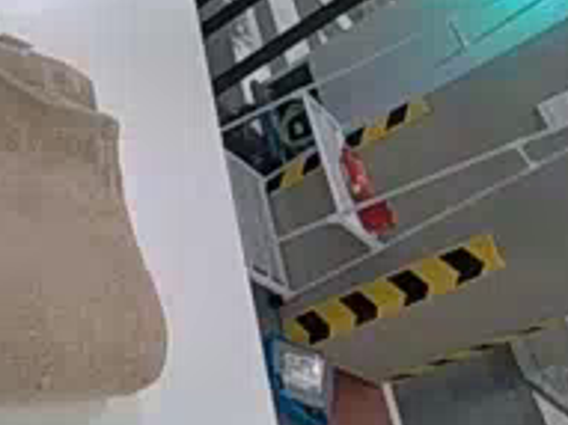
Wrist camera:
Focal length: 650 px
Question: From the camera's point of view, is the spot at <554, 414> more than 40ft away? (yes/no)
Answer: no

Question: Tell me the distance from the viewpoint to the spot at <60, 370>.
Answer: approx. 0.9ft

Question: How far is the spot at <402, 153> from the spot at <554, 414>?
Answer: approx. 17.9ft

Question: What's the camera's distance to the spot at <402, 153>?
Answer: approx. 8.0ft

